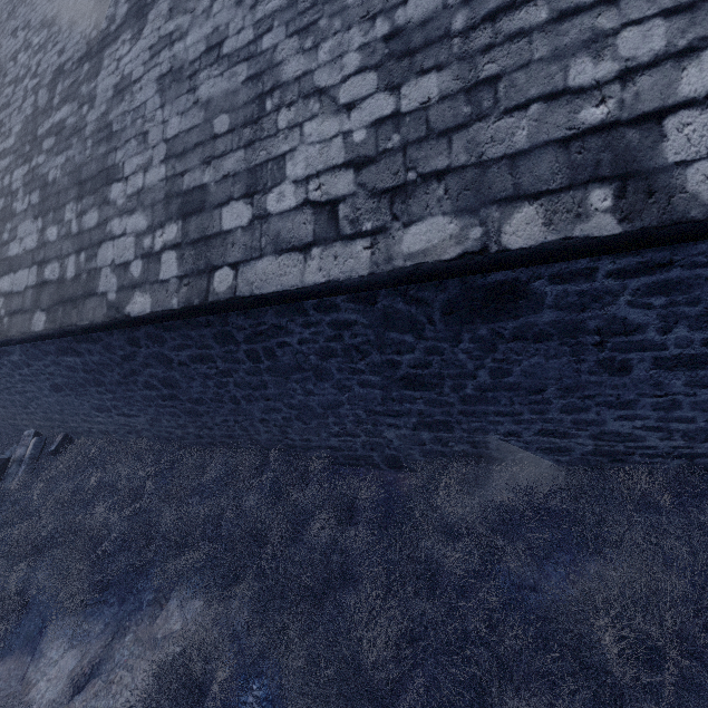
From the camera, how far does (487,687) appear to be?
2623 mm

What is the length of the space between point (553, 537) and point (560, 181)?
10.3 ft

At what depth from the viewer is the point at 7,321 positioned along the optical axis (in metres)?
4.99

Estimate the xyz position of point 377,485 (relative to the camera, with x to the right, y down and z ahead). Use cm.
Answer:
(28, 160, 433)

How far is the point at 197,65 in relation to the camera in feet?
12.2

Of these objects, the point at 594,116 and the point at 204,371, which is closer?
the point at 594,116

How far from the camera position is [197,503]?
16.0ft

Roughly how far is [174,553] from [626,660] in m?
4.58

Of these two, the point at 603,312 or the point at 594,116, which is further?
the point at 603,312

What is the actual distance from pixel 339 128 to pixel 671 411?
347 cm

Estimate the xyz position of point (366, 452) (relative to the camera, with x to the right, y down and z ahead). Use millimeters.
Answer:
(153, 1245, 4526)

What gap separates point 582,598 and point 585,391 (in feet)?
5.23

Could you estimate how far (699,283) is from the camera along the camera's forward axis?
218cm

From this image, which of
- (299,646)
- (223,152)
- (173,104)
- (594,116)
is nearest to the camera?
(594,116)

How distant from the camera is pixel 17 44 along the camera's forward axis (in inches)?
251

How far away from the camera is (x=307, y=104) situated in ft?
9.97

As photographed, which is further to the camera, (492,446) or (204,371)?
(204,371)

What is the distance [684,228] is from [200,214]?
368cm

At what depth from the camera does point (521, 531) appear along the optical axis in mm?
3401

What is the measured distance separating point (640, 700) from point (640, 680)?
0.39 feet

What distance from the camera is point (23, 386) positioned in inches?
254

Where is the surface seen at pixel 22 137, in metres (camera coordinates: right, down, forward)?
(-5.20, -3.40, 5.60)

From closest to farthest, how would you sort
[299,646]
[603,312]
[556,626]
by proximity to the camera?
[603,312]
[556,626]
[299,646]
